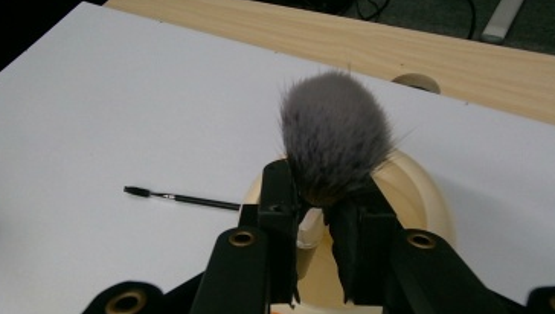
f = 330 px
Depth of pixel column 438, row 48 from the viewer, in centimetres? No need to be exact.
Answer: 34
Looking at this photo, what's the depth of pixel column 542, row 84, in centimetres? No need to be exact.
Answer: 29
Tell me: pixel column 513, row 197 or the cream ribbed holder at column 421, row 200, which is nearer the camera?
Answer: cream ribbed holder at column 421, row 200
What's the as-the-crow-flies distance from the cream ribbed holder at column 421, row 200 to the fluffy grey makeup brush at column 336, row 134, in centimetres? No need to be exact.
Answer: 9
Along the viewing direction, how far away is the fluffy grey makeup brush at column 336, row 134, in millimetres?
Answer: 77
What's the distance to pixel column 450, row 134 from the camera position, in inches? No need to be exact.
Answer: 10
